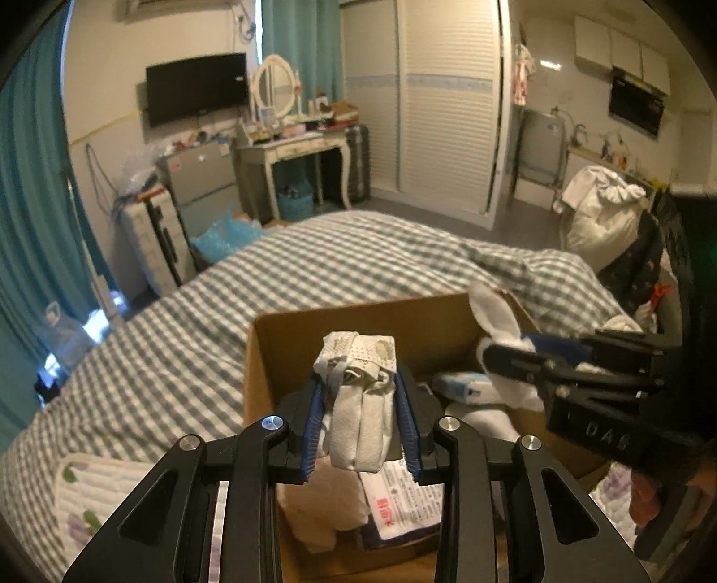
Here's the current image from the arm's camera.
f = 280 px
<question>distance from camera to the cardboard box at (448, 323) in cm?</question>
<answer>22.8</answer>
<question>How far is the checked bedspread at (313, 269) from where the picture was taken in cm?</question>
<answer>38.3</answer>
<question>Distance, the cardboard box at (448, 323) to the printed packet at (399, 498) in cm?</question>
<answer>14.6</answer>
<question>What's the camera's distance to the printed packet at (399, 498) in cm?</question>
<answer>14.0</answer>
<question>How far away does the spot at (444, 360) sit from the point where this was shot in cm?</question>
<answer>26.3</answer>
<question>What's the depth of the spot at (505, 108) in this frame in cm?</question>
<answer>133.2</answer>
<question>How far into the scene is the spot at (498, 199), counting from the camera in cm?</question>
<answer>181.2</answer>
